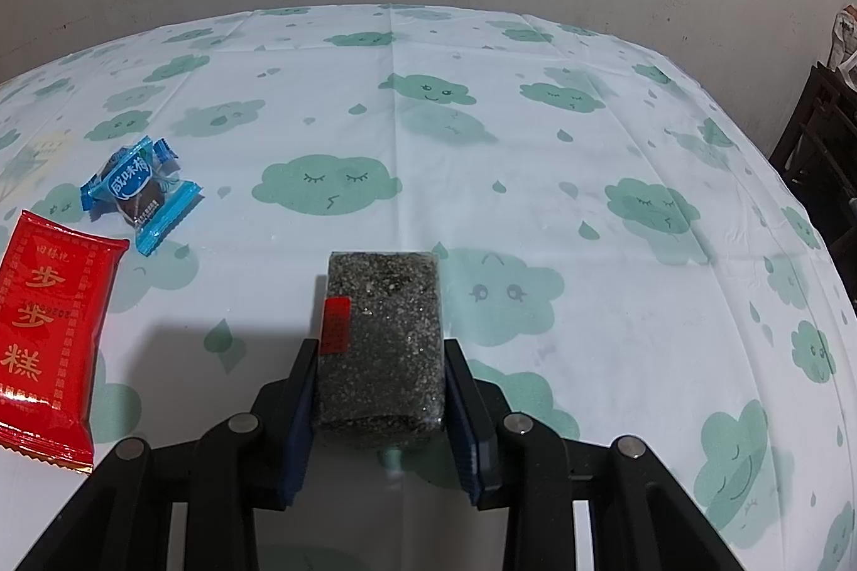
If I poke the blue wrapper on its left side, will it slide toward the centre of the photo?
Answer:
yes
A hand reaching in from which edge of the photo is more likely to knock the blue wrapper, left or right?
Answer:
left
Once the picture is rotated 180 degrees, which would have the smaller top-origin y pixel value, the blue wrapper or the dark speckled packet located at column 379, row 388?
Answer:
the dark speckled packet
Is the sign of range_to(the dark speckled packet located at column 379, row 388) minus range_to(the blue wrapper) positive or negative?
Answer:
negative
